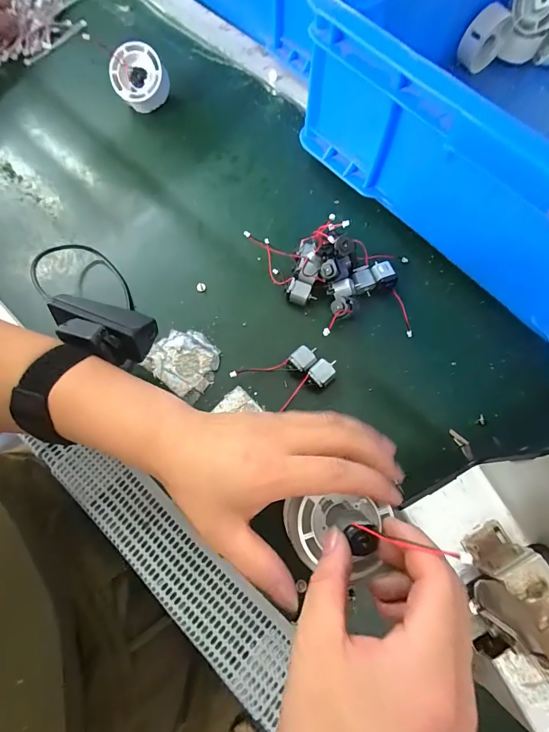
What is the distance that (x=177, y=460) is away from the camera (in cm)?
21.3

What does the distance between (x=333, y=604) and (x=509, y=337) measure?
281 mm

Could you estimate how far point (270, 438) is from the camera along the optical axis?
212 millimetres

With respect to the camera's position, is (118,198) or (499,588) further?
(118,198)

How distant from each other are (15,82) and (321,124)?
39.3 cm

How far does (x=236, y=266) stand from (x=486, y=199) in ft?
0.701

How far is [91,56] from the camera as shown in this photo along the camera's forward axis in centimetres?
43.6

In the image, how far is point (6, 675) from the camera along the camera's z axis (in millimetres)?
157

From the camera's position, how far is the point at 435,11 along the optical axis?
1.209ft

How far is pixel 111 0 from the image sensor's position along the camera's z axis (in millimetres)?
491

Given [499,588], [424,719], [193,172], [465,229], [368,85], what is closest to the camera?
[424,719]

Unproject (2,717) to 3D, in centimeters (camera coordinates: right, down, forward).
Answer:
(-10.8, 13.9, 15.0)

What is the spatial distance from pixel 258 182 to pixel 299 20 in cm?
16.6

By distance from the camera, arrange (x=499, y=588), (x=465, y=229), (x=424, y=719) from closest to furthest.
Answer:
(x=424, y=719), (x=499, y=588), (x=465, y=229)

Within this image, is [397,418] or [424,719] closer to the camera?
[424,719]

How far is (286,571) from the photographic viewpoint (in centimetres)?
19.3

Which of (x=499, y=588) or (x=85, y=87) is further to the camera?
(x=85, y=87)

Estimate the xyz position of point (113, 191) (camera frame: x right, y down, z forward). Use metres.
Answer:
(-0.174, -0.188, 0.408)

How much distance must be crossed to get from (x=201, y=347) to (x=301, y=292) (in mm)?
101

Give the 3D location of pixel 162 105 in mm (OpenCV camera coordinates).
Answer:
(-126, -293, 425)

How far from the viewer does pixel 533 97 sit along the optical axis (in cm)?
42.6

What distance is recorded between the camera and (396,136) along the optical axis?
0.302 metres

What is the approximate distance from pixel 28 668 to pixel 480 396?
0.338 metres
